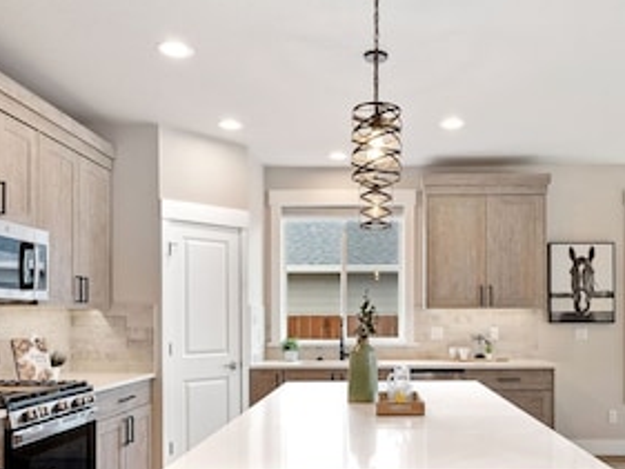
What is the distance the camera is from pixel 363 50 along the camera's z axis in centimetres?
347

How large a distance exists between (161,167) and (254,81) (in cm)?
126

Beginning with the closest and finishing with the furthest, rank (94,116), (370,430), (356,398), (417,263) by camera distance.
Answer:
1. (370,430)
2. (356,398)
3. (94,116)
4. (417,263)

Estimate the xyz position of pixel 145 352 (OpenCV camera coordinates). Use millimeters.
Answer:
(-1158, 851, 4736)

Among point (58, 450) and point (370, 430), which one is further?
point (58, 450)

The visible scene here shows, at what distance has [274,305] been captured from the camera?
19.7ft

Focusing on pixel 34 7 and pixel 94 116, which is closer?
pixel 34 7

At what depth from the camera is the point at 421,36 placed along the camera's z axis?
3.32 metres

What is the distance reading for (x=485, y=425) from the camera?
2.21 m

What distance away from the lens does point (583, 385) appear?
5.64m

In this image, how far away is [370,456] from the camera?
5.73 ft

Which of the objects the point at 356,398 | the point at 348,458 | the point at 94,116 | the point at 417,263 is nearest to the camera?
the point at 348,458

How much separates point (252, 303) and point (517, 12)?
3.36 meters

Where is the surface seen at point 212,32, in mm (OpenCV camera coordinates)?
(-458, -944, 3384)

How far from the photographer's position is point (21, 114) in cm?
382

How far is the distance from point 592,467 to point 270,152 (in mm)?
4416

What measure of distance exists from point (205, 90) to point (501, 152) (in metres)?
2.61

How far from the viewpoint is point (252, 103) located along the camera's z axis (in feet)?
14.5

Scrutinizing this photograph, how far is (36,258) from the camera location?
382cm

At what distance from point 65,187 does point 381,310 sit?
2.90 m

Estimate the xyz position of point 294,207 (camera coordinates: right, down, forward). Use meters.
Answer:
(-0.13, -0.21, 6.10)

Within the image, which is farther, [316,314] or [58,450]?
[316,314]

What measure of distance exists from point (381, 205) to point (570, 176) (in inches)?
145
